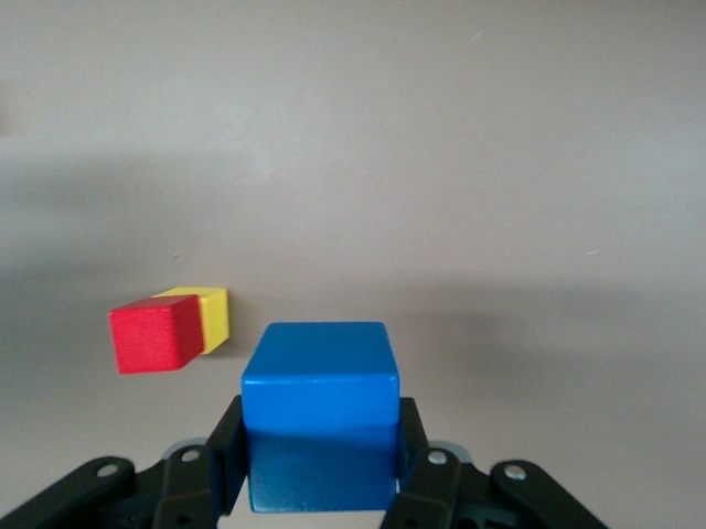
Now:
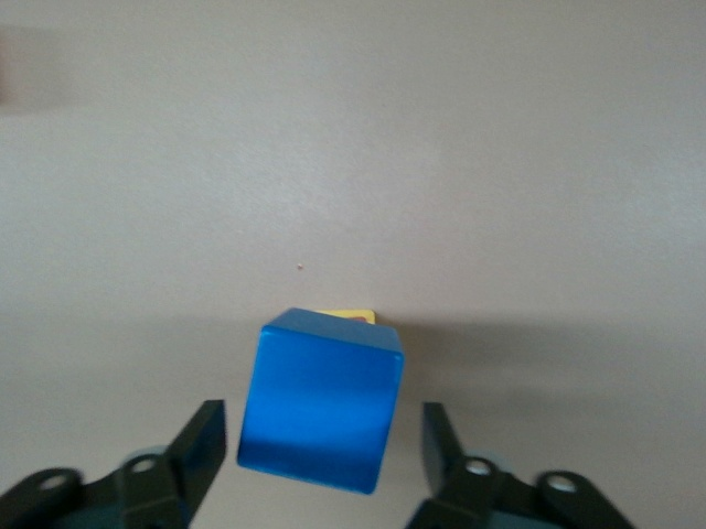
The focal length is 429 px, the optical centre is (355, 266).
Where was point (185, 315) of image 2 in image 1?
[98, 290]
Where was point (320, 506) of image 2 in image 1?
[195, 423]
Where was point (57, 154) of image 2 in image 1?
[3, 174]
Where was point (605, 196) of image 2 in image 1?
[391, 211]
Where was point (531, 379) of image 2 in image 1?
hidden
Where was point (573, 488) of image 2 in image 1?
on the gripper
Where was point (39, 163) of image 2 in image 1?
out of view
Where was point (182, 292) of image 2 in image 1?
[95, 274]
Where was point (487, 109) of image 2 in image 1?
[305, 145]
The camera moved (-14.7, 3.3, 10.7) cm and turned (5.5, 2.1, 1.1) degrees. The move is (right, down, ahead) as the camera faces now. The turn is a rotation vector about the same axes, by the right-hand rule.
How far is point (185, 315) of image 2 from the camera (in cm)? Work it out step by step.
In image 1: (98, 290)
Lens distortion: small
Without the rotation = (98, 290) rotated by (-5.5, -2.1, -1.1) degrees = (74, 338)
Disparity in x = 74 - 185 = -111 px
Pixels from centre = 74 - 355 = -281 px
Depth = (focal length × move right - pixels from centre × move ahead) / disparity = (429 × (-14.7) - (-281) × 10.7) / (-111) = (-6306.3 - (-3006.7)) / (-111) = -3299.6 / (-111) = 29.7 cm
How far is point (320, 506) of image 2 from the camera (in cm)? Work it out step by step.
In image 1: (195, 423)
Lens distortion: small
Without the rotation = (195, 423) rotated by (-5.5, -2.1, -1.1) degrees = (173, 478)
Disparity in x = 173 - 320 = -147 px
Pixels from centre = 173 - 355 = -182 px
Depth = (focal length × move right - pixels from centre × move ahead) / disparity = (429 × (-14.7) - (-182) × 10.7) / (-147) = (-6306.3 - (-1947.4)) / (-147) = -4358.9 / (-147) = 29.7 cm
